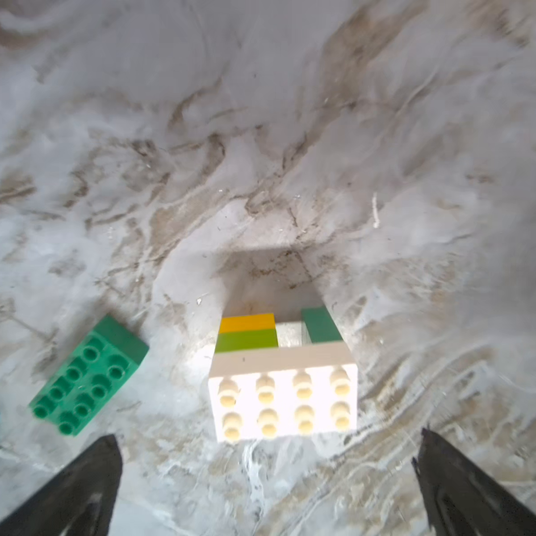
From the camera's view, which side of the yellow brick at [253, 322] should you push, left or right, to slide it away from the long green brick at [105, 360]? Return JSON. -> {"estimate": "left"}
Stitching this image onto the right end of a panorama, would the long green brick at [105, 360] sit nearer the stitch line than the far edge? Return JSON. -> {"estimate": "yes"}
